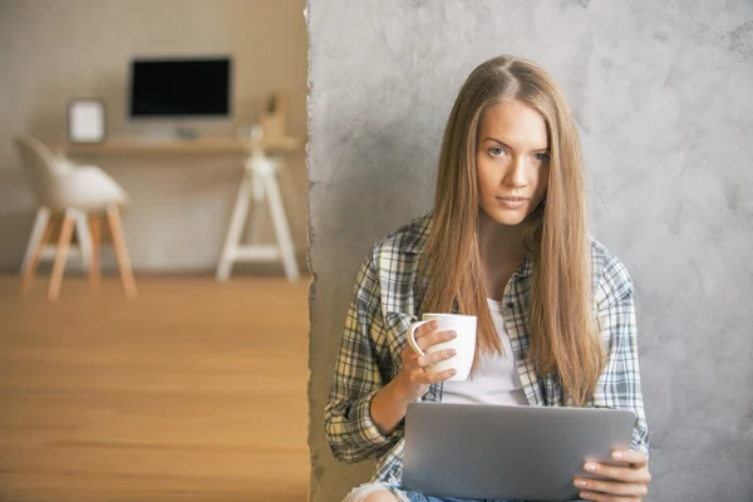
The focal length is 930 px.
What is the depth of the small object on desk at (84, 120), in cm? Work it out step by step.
Opposite edges: (86, 99), (86, 143)
Physical size ≈ 30.5 cm
Size in the image = 143 − 99 = 44 px
Depth = focal length × physical size ÷ size in the image = 930 × 30.5 ÷ 44 = 644.7 cm
